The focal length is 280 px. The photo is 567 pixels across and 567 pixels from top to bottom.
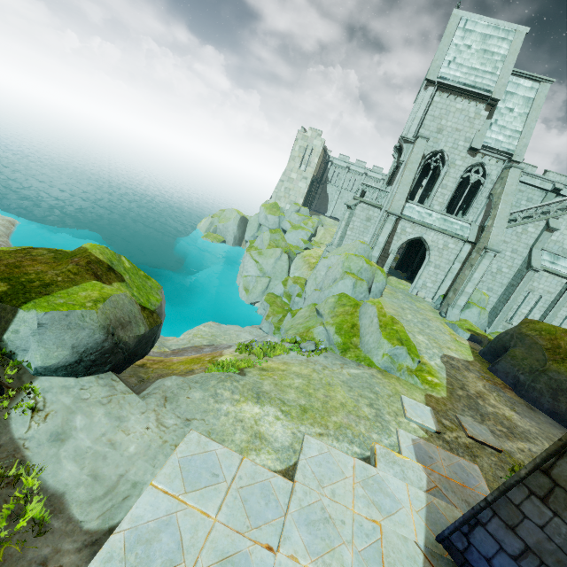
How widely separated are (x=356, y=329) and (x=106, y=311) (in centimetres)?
1025

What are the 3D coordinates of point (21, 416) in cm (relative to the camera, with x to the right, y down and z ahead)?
(-404, 206, 438)

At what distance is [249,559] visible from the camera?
3.99 m

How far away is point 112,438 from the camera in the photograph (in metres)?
4.93

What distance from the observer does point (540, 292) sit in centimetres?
2312

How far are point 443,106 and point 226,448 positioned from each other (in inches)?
1069

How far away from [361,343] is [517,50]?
2548cm

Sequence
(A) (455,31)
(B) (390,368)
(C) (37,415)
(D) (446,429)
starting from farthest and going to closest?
(A) (455,31)
(B) (390,368)
(D) (446,429)
(C) (37,415)

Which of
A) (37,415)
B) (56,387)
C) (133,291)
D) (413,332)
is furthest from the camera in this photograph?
(413,332)

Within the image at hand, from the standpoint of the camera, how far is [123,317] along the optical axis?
5.76 m

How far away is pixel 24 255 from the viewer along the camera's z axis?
6.34 metres

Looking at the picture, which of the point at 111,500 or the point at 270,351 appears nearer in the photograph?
the point at 111,500

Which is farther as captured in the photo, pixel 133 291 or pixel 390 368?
pixel 390 368

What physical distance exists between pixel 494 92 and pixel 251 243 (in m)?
24.8

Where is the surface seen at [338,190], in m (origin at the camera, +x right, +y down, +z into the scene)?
(11.49, -19.21, 58.81)

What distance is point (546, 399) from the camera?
12.3 meters

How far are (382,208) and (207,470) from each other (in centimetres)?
2441

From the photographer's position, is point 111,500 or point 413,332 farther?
point 413,332

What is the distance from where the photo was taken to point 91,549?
3.68 meters

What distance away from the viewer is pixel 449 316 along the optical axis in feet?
68.1

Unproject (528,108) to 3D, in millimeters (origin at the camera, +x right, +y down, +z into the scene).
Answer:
(18820, -13443, 21781)

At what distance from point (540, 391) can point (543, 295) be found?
14922 millimetres

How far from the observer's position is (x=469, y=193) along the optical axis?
92.3 ft
